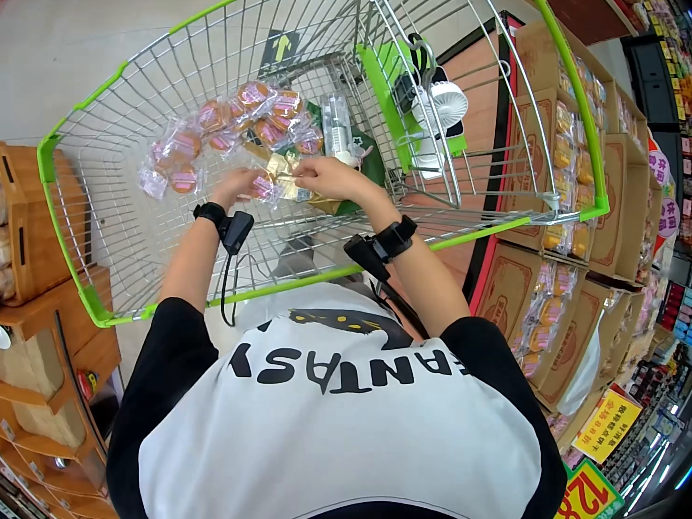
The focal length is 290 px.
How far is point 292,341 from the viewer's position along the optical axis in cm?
23.8

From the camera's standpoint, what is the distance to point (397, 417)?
7.15 inches

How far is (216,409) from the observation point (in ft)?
0.551

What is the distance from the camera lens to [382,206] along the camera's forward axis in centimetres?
34.3

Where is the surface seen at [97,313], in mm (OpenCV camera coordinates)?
(-478, 117, 400)

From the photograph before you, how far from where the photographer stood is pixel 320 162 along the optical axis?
14.72 inches

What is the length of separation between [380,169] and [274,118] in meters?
0.320

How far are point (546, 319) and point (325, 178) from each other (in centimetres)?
69.9

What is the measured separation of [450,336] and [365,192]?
208 mm

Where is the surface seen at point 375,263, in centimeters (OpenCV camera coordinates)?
(3.9, 0.6, 38.2)

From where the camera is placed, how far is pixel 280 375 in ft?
0.668

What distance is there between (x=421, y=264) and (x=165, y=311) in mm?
318

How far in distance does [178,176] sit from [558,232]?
37.88 inches

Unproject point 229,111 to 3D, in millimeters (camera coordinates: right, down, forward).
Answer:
(-280, -363, 598)

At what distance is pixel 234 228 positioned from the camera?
43.3 centimetres

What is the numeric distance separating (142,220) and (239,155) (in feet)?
1.087

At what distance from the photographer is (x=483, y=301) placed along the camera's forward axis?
69.8cm

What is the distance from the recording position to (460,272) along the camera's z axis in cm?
73.6
